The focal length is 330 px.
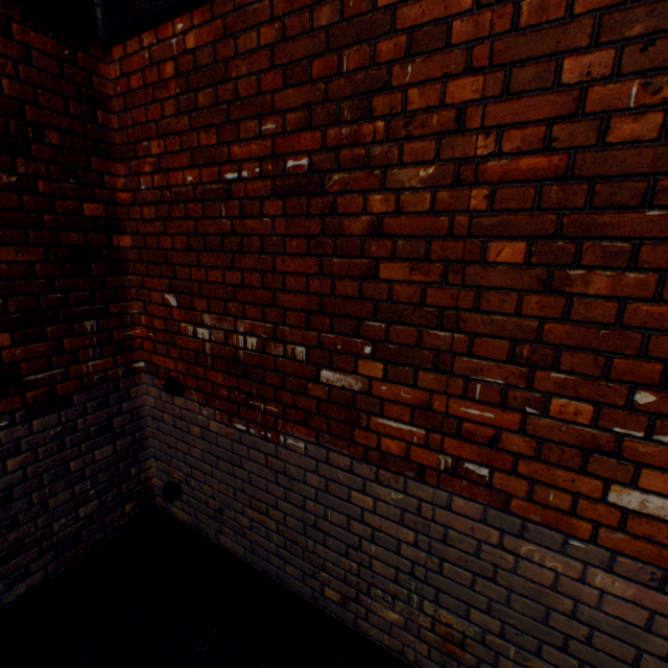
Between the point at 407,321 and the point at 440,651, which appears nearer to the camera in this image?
the point at 407,321

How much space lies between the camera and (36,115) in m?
1.95

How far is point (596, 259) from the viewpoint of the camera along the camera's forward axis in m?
1.18

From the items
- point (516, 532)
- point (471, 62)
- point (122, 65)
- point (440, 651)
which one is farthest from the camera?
point (122, 65)

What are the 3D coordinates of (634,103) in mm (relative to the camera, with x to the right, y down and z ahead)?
(948, -727, 1056)

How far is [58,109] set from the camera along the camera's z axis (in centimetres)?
203

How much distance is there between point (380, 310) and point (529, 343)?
642 millimetres

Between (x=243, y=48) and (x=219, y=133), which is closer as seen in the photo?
(x=243, y=48)

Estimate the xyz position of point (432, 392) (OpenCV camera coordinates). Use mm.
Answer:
(463, 277, 1566)

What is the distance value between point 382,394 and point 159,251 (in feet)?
6.05

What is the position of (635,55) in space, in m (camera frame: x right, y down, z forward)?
(0.93, -0.86, 1.04)

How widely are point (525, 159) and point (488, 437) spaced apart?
113 cm

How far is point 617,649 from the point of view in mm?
1389

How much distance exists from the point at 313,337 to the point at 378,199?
77 centimetres

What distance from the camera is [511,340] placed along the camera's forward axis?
1.36m

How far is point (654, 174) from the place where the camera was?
1.06m

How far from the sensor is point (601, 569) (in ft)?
4.46

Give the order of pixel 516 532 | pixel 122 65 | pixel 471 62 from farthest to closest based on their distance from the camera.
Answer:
pixel 122 65 → pixel 516 532 → pixel 471 62

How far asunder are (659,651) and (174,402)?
9.61ft

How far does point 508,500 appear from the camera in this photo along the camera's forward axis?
1489 millimetres

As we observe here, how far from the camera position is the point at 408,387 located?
162cm

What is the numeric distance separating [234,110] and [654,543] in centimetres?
271

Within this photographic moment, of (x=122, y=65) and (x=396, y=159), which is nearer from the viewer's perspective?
(x=396, y=159)
